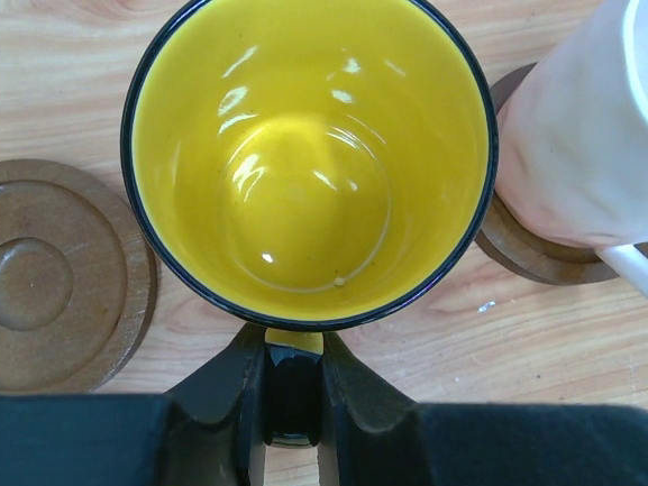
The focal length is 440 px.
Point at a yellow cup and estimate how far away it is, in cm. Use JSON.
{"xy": [309, 140], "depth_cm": 14.5}
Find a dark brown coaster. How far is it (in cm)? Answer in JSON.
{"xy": [43, 264], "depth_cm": 19.1}
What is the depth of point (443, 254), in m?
0.103
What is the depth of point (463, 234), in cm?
10.1
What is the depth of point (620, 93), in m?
0.119
